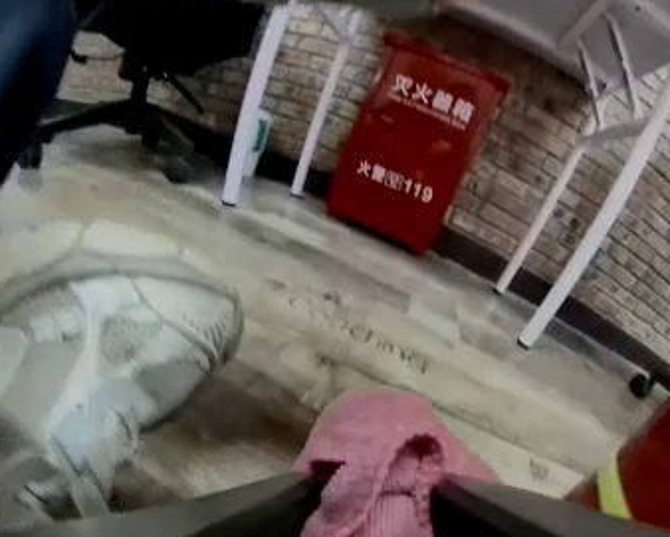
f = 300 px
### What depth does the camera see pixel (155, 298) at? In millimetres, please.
About 141 mm

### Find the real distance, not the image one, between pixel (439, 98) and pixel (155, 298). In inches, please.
About 32.6 in

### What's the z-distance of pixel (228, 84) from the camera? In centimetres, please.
About 113.3 cm

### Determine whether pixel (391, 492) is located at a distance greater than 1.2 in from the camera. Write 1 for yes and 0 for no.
1

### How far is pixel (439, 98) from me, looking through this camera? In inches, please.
About 28.7 in

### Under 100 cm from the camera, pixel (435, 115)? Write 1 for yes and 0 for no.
1

